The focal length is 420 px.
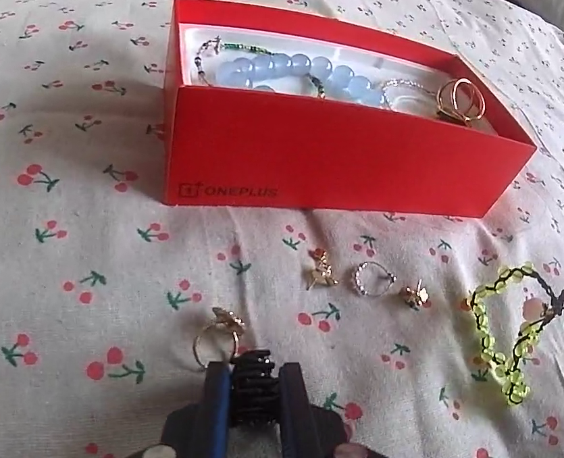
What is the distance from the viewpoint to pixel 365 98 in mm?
186

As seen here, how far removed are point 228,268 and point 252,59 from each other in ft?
0.32

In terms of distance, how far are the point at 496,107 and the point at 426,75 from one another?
48 mm

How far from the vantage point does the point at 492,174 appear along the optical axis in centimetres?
19.3

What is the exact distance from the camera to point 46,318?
0.12 m

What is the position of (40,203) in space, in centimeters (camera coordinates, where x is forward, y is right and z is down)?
(14.2, -9.3, -1.2)

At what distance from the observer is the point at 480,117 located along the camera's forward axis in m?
0.21

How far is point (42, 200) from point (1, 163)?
0.03m

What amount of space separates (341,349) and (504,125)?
0.515 ft

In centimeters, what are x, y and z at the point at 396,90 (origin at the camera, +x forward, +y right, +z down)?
(21.6, 6.4, -7.8)

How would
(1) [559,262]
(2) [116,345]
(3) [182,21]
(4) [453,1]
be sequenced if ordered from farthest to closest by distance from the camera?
(4) [453,1] → (1) [559,262] → (3) [182,21] → (2) [116,345]

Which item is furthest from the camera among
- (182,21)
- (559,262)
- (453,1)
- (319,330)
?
(453,1)

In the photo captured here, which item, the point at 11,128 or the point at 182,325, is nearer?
the point at 182,325

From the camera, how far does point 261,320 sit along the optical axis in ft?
0.47

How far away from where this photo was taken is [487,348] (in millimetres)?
161

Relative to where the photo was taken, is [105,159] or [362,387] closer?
[362,387]

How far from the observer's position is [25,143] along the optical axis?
0.516 feet

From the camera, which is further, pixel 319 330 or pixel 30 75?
pixel 30 75

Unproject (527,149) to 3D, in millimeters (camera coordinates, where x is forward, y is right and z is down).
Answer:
(183, 125, -43)

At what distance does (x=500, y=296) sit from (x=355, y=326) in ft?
0.28

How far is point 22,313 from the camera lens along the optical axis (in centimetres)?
11.6

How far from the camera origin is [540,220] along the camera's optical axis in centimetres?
22.8

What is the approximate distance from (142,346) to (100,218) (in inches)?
2.11
